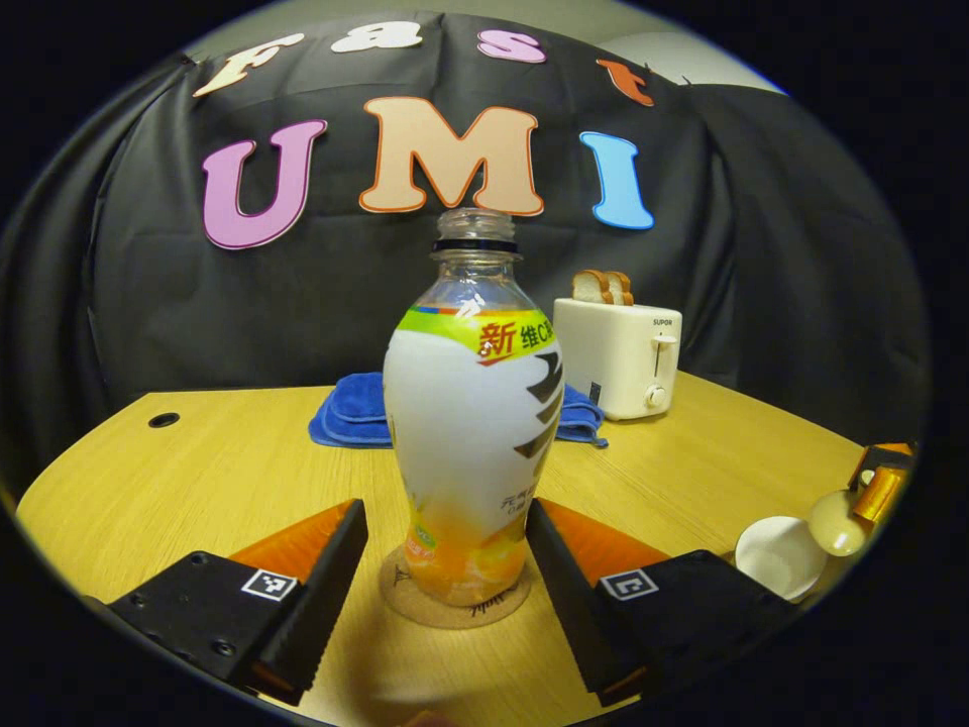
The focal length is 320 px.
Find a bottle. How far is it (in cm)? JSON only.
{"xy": [473, 377], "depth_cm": 8.6}
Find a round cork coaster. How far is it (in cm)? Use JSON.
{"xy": [411, 602], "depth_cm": 12.5}
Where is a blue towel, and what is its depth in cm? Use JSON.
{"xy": [348, 425], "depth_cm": 34.7}
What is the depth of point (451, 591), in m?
0.118
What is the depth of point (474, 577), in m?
0.116
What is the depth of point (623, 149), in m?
0.538
